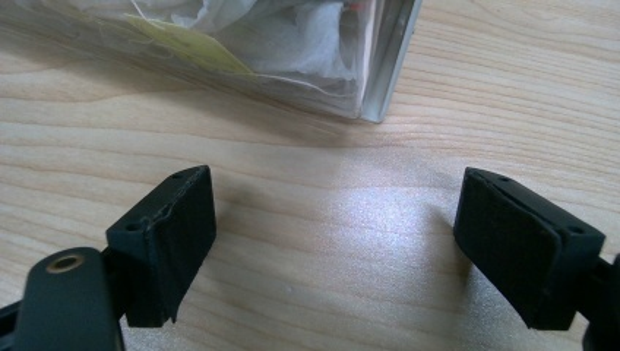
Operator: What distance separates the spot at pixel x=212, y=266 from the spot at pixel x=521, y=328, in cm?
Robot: The segment joining the spot at pixel x=212, y=266 and the spot at pixel x=521, y=328 has a length of 9.2 centimeters.
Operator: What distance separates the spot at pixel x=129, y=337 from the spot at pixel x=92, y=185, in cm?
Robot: The segment joining the spot at pixel x=129, y=337 and the spot at pixel x=92, y=185 has a length of 5.7 centimeters.
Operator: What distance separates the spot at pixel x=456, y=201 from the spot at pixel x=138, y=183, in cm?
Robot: The segment joining the spot at pixel x=456, y=201 and the spot at pixel x=138, y=183 has a length of 11.0 centimeters.
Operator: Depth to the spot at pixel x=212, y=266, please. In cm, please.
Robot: In this image, the depth of the spot at pixel x=212, y=266 is roughly 9.7 centimeters.
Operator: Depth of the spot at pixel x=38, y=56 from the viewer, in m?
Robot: The spot at pixel x=38, y=56 is at a depth of 0.137 meters.
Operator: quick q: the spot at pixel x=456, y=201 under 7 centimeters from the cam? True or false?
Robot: False.
